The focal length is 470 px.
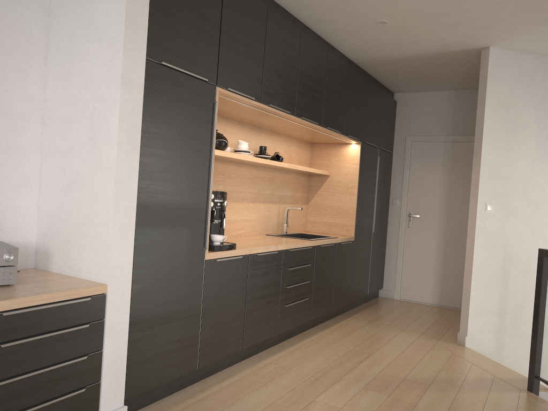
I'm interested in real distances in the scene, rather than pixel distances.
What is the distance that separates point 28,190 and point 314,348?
98.4 inches

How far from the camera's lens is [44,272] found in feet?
8.26

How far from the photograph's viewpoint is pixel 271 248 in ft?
12.1

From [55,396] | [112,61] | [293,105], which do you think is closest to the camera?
[55,396]

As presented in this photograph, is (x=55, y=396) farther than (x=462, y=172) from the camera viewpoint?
No

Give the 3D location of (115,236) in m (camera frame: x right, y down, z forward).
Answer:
(-0.78, 0.15, 2.35)

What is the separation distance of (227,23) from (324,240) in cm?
229

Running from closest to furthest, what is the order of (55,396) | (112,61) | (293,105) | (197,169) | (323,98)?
(55,396) < (112,61) < (197,169) < (293,105) < (323,98)

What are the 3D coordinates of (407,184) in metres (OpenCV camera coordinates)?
(1.73, -0.27, 6.16)

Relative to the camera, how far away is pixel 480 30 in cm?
386

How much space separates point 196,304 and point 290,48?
2095mm

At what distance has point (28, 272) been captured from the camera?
2.49 m

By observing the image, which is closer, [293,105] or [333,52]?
[293,105]

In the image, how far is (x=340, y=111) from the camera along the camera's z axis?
466 cm

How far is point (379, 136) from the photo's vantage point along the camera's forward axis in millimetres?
5734

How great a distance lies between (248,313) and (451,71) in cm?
345

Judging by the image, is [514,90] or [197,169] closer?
[197,169]

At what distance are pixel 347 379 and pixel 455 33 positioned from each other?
9.56ft

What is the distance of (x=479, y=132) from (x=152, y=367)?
340cm

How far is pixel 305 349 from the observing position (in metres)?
3.90

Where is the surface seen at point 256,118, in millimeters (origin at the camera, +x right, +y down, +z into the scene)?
(-150, -728, 3974)

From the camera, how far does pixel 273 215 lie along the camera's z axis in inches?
191

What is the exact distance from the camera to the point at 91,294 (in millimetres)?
2252
